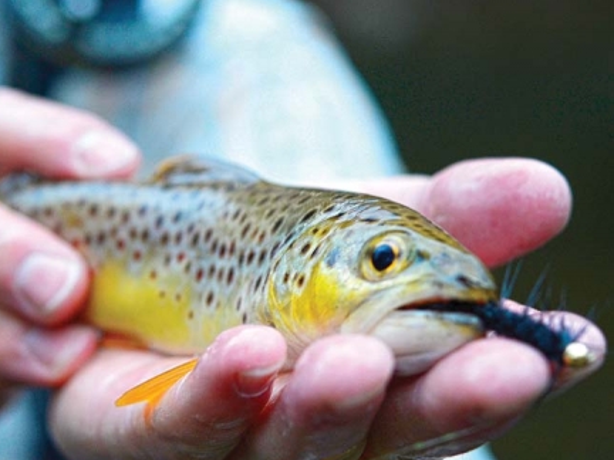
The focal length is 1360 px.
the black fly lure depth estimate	13.8 in
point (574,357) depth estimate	13.6 in
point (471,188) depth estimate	16.5 in
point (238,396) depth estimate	14.3 in
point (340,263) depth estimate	15.7 in
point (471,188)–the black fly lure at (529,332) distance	3.1 in
